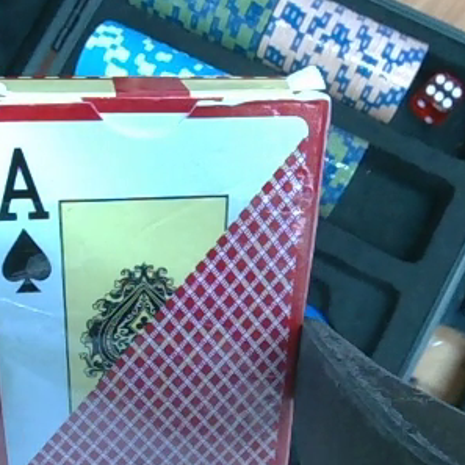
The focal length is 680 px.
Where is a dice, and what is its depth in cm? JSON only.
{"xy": [437, 96], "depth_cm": 30.7}
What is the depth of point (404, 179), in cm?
30.7
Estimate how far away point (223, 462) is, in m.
0.15
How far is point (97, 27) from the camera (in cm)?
30.8
